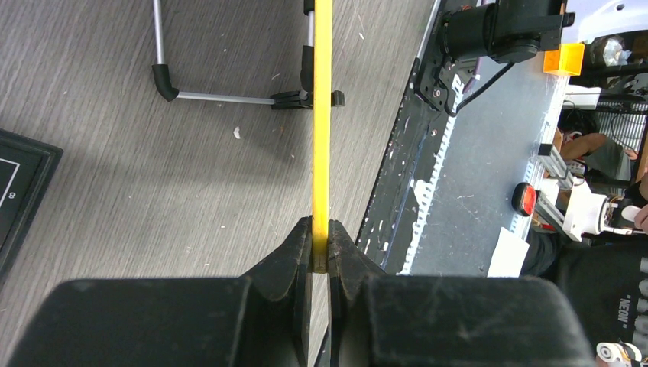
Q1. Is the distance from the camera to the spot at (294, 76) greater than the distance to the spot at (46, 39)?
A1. Yes

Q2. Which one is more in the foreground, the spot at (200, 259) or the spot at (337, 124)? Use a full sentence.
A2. Of the spot at (200, 259) and the spot at (337, 124), the lower depth value goes to the spot at (200, 259).

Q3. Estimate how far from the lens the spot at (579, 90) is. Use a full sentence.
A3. In camera coordinates, the spot at (579, 90) has a depth of 295.4 cm.

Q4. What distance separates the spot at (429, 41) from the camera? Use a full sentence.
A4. Seen from the camera, the spot at (429, 41) lies at a depth of 44.3 cm.

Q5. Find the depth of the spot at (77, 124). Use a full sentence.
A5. From the viewpoint of this photo, the spot at (77, 124) is 21.5 cm away.

